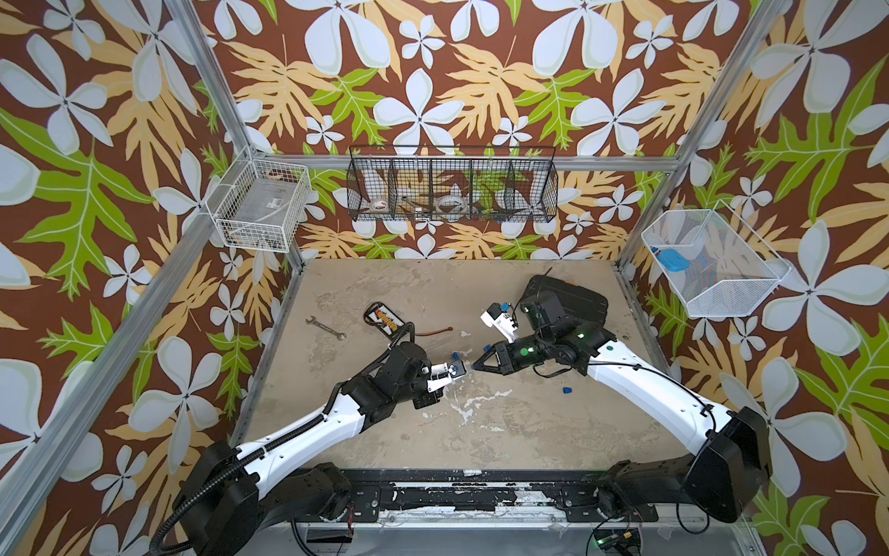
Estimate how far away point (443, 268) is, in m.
1.226
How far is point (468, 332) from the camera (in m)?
1.044
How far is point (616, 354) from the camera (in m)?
0.534
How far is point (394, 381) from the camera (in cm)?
61.1
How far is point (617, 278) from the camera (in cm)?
121.9
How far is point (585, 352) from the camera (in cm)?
54.4
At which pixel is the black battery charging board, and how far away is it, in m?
(377, 313), 1.062 m
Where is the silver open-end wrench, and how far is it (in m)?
(341, 336), 1.029 m
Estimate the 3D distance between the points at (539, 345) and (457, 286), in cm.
55.3
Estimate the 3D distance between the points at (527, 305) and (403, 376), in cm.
26.6
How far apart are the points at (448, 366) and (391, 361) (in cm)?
12.9
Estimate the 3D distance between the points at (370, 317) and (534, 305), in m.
0.589
